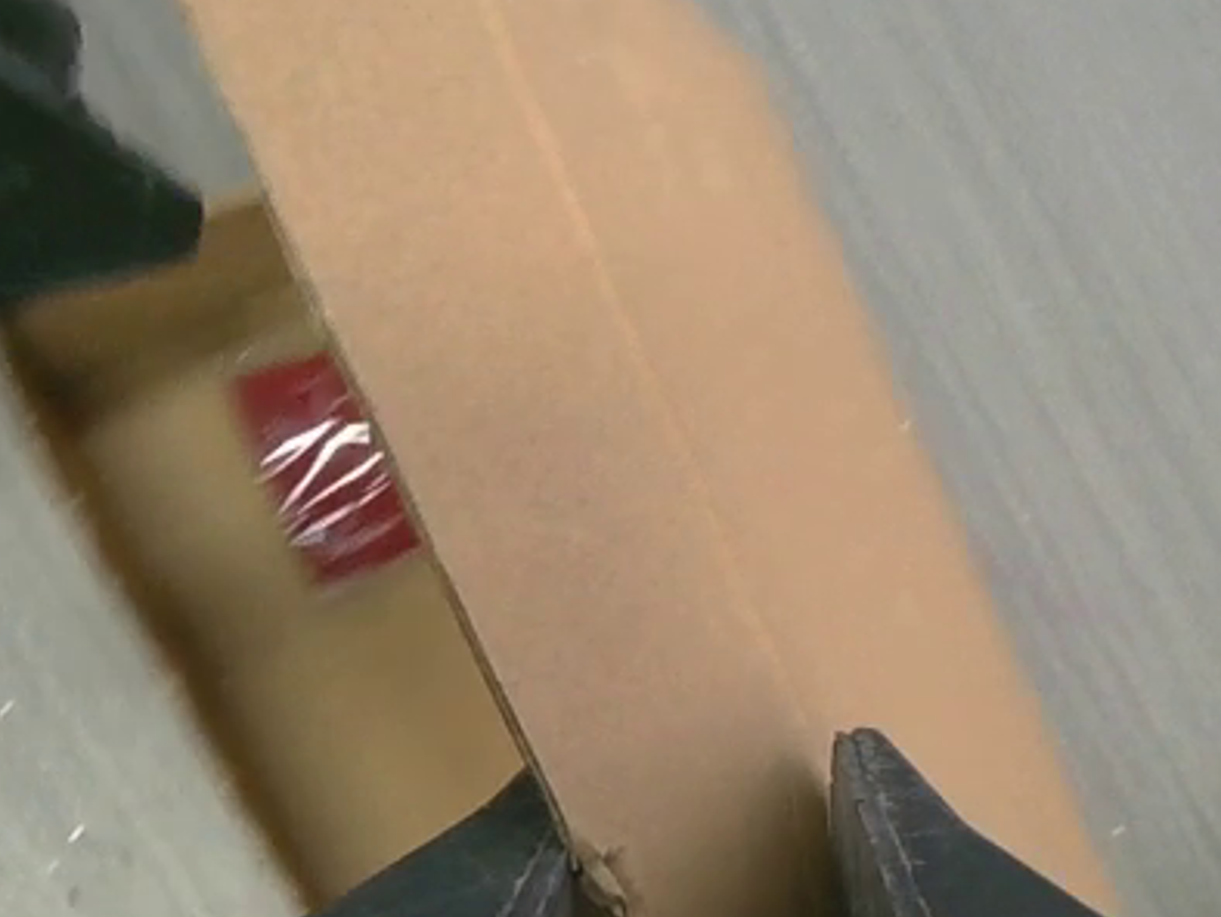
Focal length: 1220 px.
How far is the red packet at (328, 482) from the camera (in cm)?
31.9
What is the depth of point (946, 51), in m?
0.406
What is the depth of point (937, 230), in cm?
39.9
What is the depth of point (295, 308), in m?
0.320
